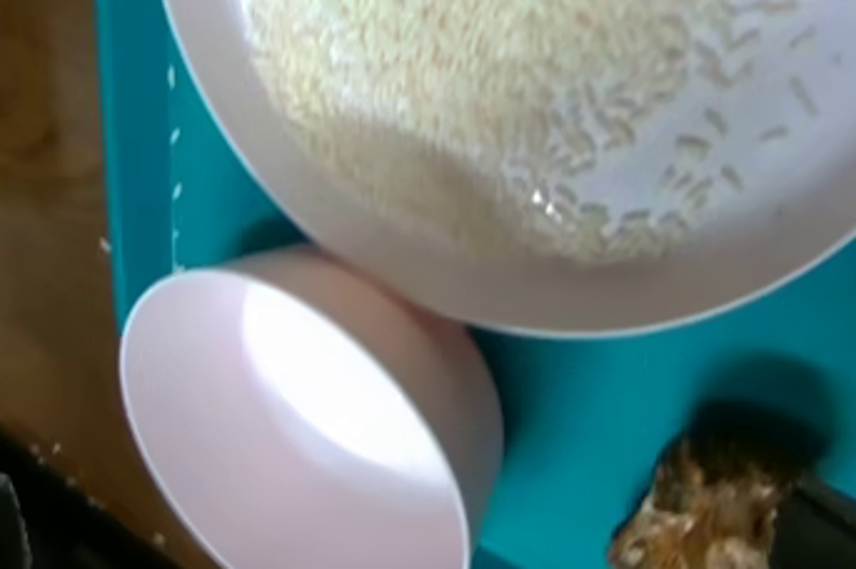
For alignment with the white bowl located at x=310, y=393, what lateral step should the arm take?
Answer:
1.1 inches to the left
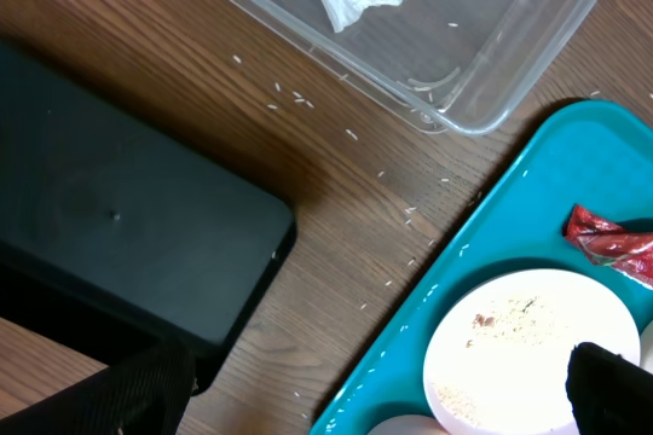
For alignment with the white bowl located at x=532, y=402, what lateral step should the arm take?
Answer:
5.5 inches to the right
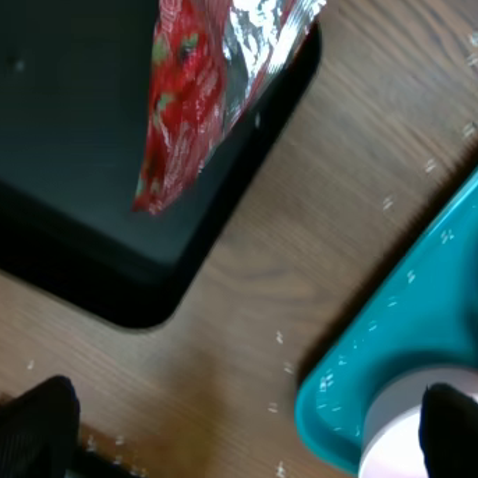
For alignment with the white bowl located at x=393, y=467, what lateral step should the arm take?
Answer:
3.4 inches to the right
